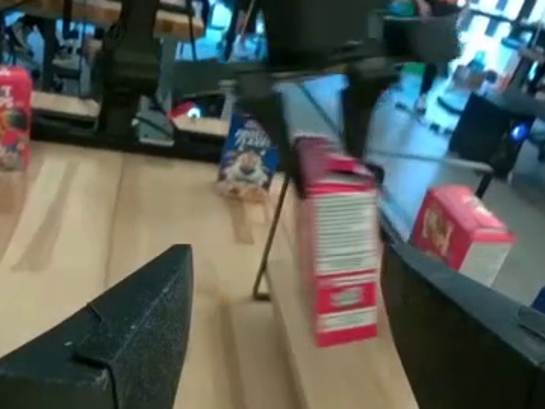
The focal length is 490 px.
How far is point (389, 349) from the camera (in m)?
0.417
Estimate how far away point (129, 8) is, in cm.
61.0
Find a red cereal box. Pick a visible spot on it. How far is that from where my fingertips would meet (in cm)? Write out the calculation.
Where the fingertips would meet: at (302, 270), depth ≈ 10.9 cm
Red cereal box: at (338, 235), depth ≈ 29.9 cm
Ahead = object depth - fingertip depth = 29.9 - 10.9 = 19.0 cm
Right of the fingertips ≈ 4.0 cm
Down from the fingertips ≈ 1.1 cm
Total distance = √(ahead² + right² + down²) = √(19.0² + 4.0² + 1.1²) = 19.4 cm
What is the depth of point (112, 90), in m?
0.693
